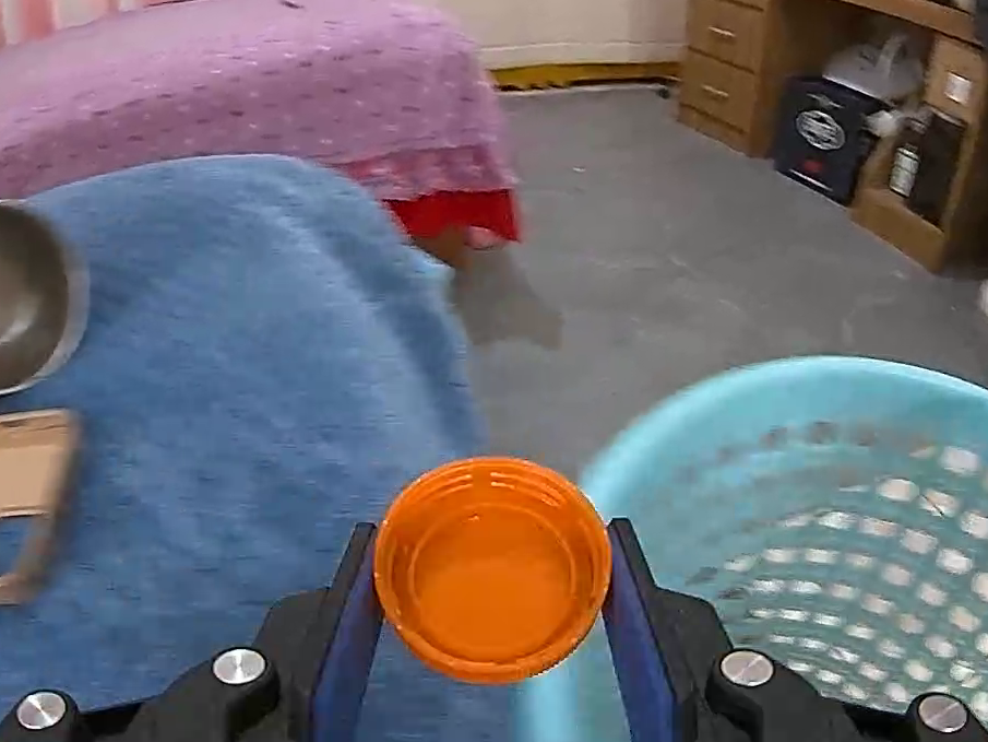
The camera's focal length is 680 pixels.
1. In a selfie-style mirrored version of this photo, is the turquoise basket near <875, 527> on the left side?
yes
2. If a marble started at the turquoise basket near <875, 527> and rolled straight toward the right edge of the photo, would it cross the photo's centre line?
no
